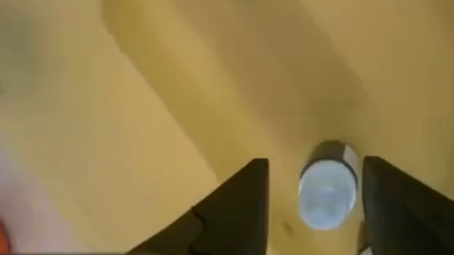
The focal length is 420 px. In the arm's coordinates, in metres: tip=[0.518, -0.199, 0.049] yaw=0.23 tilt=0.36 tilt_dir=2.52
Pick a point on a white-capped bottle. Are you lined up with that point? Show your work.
White-capped bottle: at (326, 191)
Going straight down, the gripper lands at: (327, 165)
Gap right in the image ≈ 0.001 m
Gap up in the image ≈ -0.006 m
Image right, in the arm's axes = (cos(yaw), sin(yaw)) = (cos(0.23), sin(0.23)) = (0.974, 0.228)
Image up, in the arm's axes = (-sin(yaw), cos(yaw)) = (-0.228, 0.974)
Move = gap right · image right + gap up · image up = 0.001 · (0.974, 0.228) + (-0.006) · (-0.228, 0.974) = (0.002, -0.006) m
New position = tip + move = (0.518, -0.199) + (0.002, -0.006) = (0.520, -0.205) m
Length of the move = √(0.002² + (-0.006)²) = 0.006 m
Lined up (within 0.02 m)? 0.006 < 0.02, so yes
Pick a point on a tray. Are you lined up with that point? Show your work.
Tray: at (188, 23)
Going straight down, the gripper lands at: (327, 165)
Gap right in the image ≈ -0.056 m
Gap up in the image ≈ 0.047 m
Image right, in the arm's axes = (cos(yaw), sin(yaw)) = (cos(0.23), sin(0.23)) = (0.974, 0.228)
Image up, in the arm's axes = (-sin(yaw), cos(yaw)) = (-0.228, 0.974)
Move = gap right · image right + gap up · image up = -0.056 · (0.974, 0.228) + 0.047 · (-0.228, 0.974) = (-0.065, 0.033) m
New position = tip + move = (0.518, -0.199) + (-0.065, 0.033) = (0.453, -0.166) m
Length of the move = √((-0.065)² + 0.033²) = 0.073 m
Lined up (within 0.02 m)? 0.073 ≥ 0.02, so no
